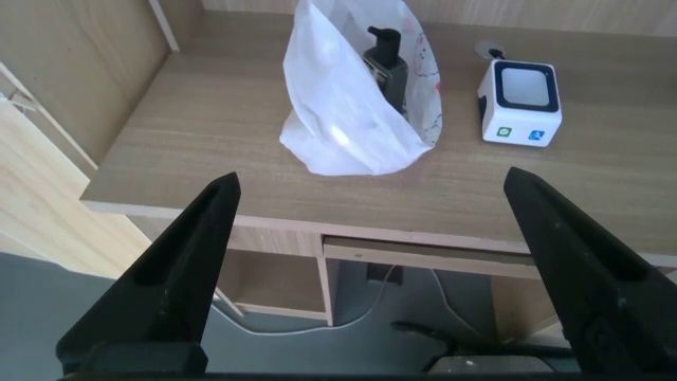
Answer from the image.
Prompt: What distance separates the spot at pixel x=493, y=138 from the camera?
1: 324.6cm
2: 173.4cm
3: 49.5cm
4: 92.6cm
Response: 3: 49.5cm

Prompt: For this photo, is the spot at pixel x=185, y=30 or the spot at pixel x=232, y=125 closer to the camera?
1: the spot at pixel x=232, y=125
2: the spot at pixel x=185, y=30
Response: 1: the spot at pixel x=232, y=125

Prompt: Less than 50cm from the camera: is that where the spot at pixel x=322, y=331 is?
1: Yes
2: No
Response: 2: No

Prompt: Distance of the spot at pixel x=380, y=326 relative to the spot at pixel x=322, y=331?
1: 17.0cm
2: 8.6cm
3: 33.7cm
Response: 1: 17.0cm

Prompt: Pick the farther one: the spot at pixel x=380, y=326 or the spot at pixel x=74, y=205.
1: the spot at pixel x=380, y=326
2: the spot at pixel x=74, y=205
Response: 1: the spot at pixel x=380, y=326

Prompt: If I'm looking through this camera, how far away is the spot at pixel x=36, y=362?
1: 102.1cm
2: 47.2cm
Response: 1: 102.1cm

